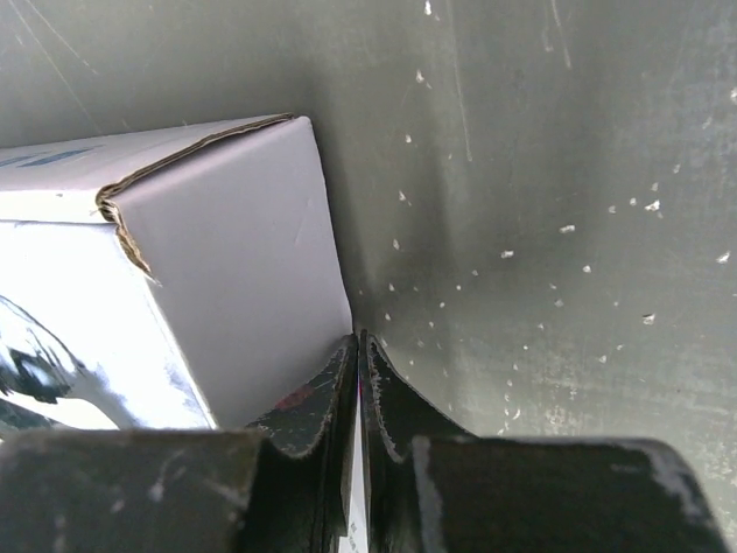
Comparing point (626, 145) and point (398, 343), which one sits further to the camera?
point (398, 343)

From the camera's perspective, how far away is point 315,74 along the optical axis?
114mm

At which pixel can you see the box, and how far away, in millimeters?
(229, 231), 99 millimeters

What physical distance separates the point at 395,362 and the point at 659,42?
0.111 m

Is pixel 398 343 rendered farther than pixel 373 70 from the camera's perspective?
Yes

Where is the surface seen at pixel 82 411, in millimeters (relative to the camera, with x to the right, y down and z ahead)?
(-87, 41, 137)

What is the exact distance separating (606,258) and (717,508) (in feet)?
0.279

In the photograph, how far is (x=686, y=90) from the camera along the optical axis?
83mm

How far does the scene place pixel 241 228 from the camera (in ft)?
0.334

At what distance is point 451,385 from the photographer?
0.150 meters

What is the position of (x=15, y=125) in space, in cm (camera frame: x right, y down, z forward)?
(-14.3, -6.1, 18.3)

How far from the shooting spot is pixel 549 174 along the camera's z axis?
10.1 cm

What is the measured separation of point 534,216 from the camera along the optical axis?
0.354 feet

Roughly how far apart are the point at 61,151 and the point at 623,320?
0.555 feet

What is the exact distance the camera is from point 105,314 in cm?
9.7

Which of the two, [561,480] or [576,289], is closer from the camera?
[561,480]

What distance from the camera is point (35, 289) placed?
107 mm

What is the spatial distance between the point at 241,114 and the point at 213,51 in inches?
0.68
